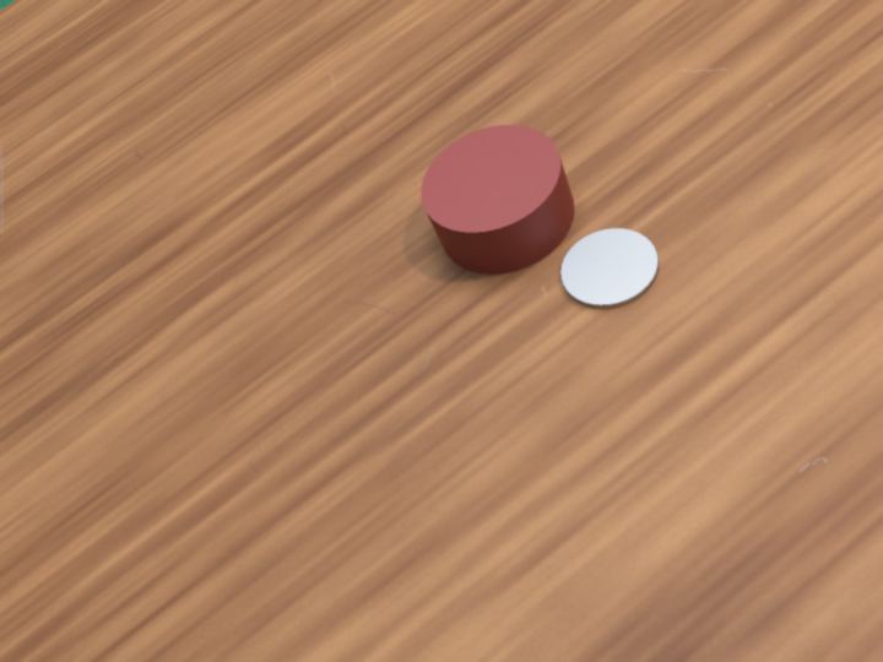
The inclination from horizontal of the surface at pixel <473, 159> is 0°.
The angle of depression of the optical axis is 49°.
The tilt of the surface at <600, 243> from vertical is 90°.
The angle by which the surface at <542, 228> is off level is 90°.
